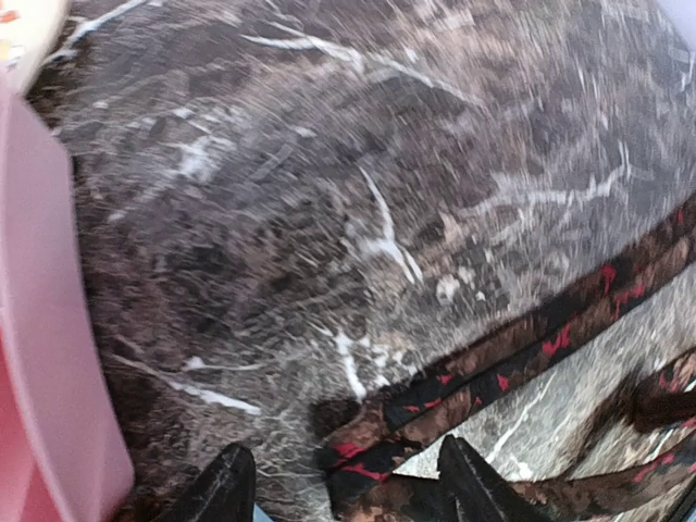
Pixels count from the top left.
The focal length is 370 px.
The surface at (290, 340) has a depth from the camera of 18.9 cm.
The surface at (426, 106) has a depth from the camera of 22.3 cm.
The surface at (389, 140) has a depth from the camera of 21.4 cm.
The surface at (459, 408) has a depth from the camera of 18.5 cm.
